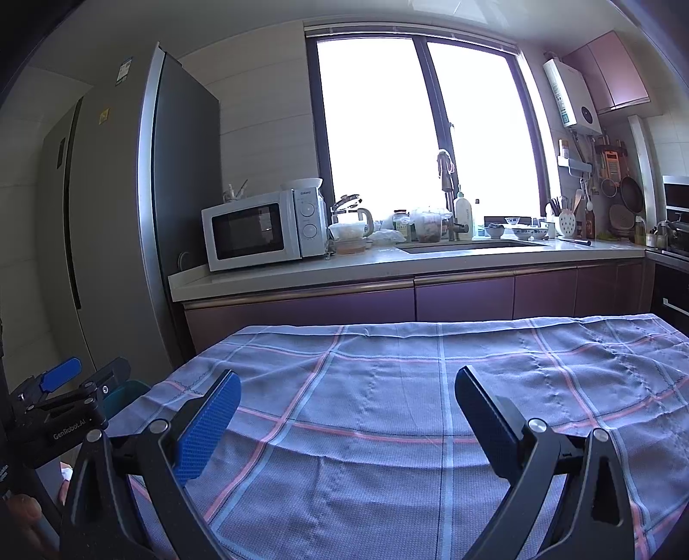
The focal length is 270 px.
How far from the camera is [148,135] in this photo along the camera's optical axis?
55.3 cm

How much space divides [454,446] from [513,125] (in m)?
1.855

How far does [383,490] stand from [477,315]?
0.683 metres

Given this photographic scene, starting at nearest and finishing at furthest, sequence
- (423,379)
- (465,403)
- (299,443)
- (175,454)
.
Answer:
(175,454)
(465,403)
(299,443)
(423,379)

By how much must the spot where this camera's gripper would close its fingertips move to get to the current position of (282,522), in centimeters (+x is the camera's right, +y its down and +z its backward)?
(-4.8, 12.8, -0.9)

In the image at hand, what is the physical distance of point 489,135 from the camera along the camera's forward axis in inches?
47.61

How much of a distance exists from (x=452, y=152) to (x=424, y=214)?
1.599ft

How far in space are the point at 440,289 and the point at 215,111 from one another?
1361 millimetres

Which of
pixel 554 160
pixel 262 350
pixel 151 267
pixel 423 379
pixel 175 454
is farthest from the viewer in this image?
pixel 554 160

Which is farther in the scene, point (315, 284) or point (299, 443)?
point (315, 284)

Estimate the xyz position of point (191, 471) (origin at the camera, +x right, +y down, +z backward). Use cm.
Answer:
(-5.1, 5.7, -6.2)

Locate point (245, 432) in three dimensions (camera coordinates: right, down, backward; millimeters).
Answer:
(-107, 141, -239)

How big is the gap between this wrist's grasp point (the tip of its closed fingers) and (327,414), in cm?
16.6

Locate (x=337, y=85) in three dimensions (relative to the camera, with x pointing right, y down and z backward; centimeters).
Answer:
(-5.4, -120.9, -114.9)

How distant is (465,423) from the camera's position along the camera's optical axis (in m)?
0.221

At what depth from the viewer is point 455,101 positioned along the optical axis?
1156 mm

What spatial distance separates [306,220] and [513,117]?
1.541 metres

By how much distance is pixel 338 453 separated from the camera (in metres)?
0.209

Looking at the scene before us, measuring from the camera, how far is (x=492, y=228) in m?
1.178

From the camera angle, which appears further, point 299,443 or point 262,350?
point 262,350

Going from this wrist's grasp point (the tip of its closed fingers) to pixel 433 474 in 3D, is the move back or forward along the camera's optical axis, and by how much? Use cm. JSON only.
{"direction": "forward", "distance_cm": 4.1}

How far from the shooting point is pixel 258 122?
1.083 meters

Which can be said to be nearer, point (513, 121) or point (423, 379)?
point (423, 379)

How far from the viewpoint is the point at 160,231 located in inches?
27.10

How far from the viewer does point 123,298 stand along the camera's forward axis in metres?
0.634

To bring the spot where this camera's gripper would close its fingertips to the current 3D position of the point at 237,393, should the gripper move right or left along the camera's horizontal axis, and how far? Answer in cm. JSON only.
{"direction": "left", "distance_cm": 5.1}

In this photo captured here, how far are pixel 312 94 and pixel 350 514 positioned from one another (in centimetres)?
154.1
